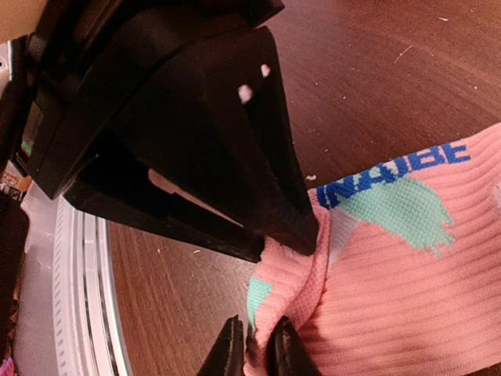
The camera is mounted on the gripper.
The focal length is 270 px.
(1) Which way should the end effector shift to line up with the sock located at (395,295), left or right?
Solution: right
